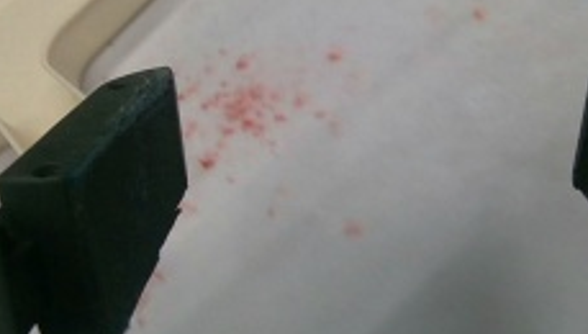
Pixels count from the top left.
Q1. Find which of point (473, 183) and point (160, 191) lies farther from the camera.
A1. Point (473, 183).

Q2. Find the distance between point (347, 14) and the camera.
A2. 18 cm.

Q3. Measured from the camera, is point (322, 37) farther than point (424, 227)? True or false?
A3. True.

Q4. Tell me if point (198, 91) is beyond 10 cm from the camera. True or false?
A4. True.

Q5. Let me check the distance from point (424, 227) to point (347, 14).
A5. 8 cm.

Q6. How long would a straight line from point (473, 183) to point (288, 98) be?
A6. 6 cm.

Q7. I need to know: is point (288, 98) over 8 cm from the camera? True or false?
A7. True.

